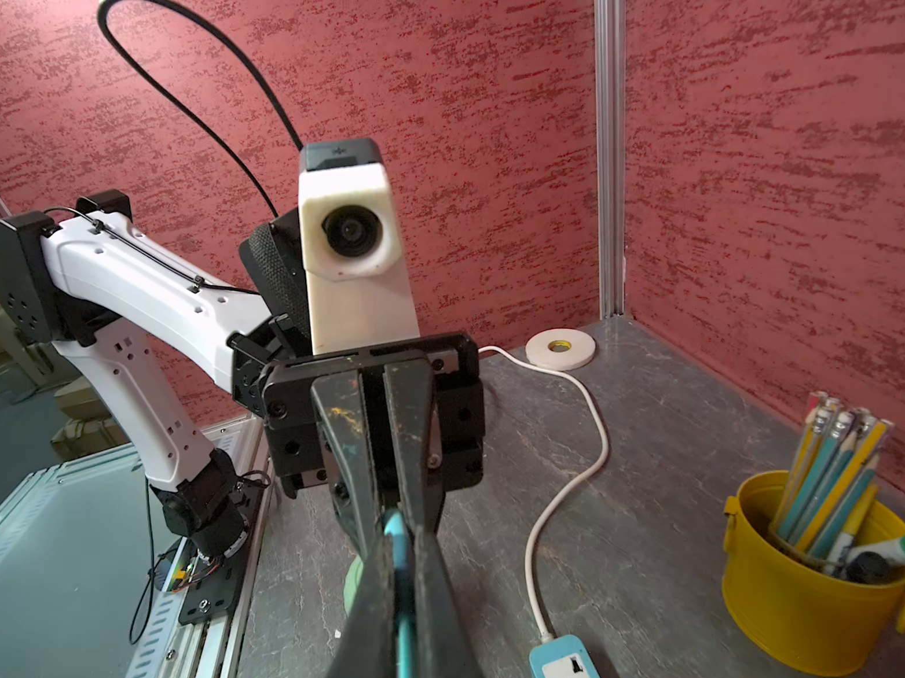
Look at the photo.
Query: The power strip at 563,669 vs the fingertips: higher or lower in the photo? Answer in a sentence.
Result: In the photo, the power strip at 563,669 appears lower than the fingertips.
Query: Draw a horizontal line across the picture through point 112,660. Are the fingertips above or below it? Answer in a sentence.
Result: The fingertips appear above point 112,660 in the picture.
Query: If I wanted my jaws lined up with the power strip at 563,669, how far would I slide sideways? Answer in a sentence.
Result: Relative to the jaws, the side-to-side position of the power strip at 563,669 is 0.129 m to the right.
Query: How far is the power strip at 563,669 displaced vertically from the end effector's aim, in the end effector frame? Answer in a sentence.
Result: In the end effector's frame, the power strip at 563,669's up/down displacement from the approach line is 0.288 m down.
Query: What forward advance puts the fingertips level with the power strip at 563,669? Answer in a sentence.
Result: The forward offset of the power strip at 563,669 from the gripper's fingertips along the gripper's axis is 0.116 m.
